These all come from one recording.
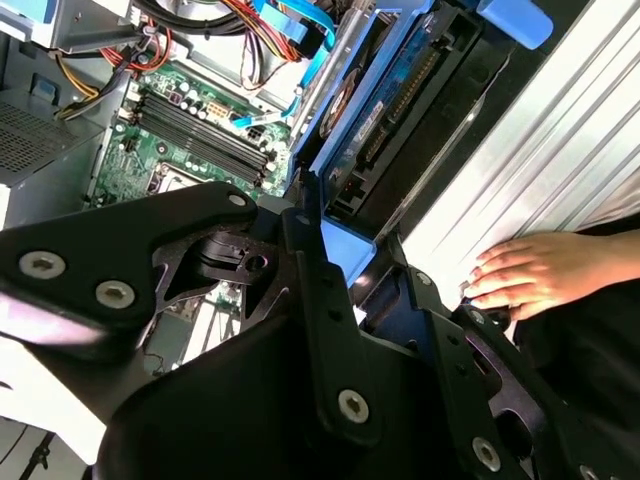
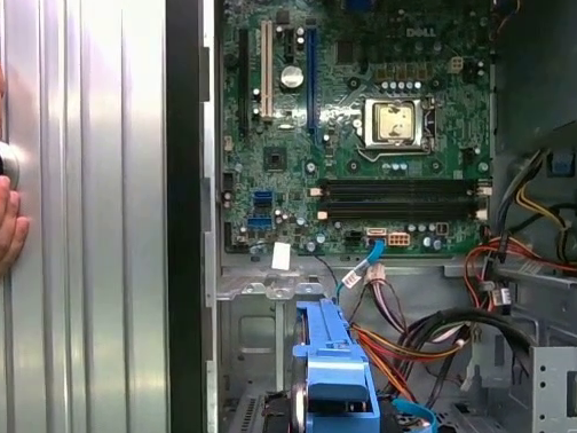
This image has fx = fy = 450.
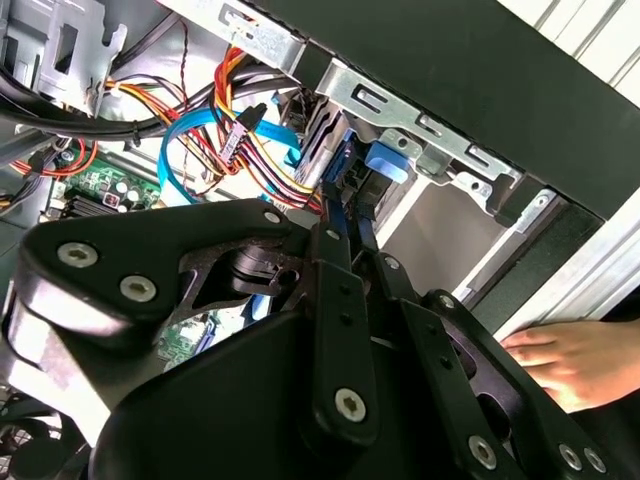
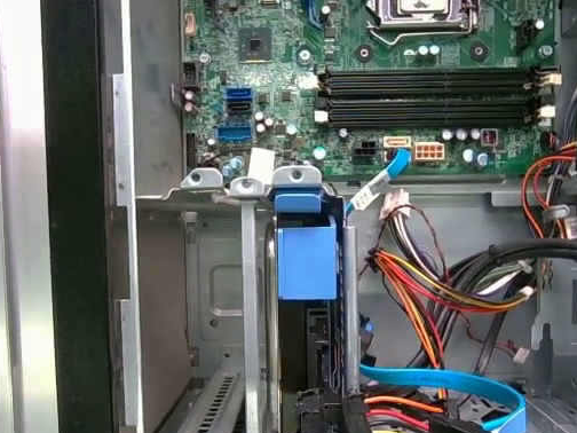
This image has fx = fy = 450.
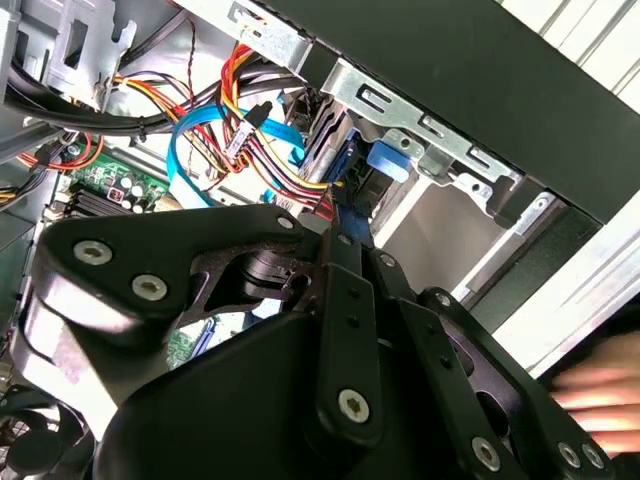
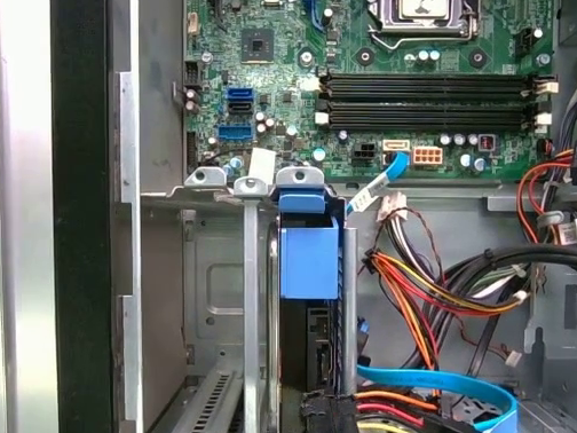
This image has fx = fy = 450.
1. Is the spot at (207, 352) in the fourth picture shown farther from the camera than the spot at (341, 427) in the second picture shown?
Yes.
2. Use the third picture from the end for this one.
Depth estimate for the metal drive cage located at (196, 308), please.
12.7 in.
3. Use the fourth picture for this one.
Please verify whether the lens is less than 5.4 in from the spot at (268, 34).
No.
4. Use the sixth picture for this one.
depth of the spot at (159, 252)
10.4 in.
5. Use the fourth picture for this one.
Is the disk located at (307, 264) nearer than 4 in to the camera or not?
No.
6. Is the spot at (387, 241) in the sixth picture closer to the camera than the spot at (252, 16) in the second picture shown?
Yes.
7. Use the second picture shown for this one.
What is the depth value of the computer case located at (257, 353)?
16.8 in.
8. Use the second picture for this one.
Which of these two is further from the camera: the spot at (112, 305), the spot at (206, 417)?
The spot at (112, 305).
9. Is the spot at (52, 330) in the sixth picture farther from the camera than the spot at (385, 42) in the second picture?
No.
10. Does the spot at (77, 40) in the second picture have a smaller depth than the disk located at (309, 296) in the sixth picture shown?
No.
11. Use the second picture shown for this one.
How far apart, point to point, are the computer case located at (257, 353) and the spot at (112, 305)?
5.8 in.
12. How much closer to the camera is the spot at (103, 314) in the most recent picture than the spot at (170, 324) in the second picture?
4.3 in.
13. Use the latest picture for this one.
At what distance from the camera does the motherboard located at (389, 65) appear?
12.2 in.
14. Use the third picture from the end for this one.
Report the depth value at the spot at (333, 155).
12.1 in.
